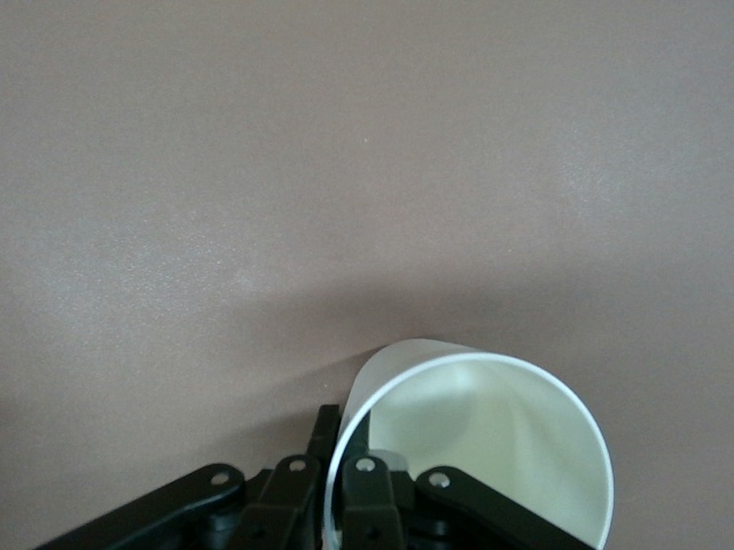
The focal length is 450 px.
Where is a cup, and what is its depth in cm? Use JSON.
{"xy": [483, 413], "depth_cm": 18.9}
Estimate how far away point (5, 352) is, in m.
0.179
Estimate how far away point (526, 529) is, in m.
0.092
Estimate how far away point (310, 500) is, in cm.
10.5
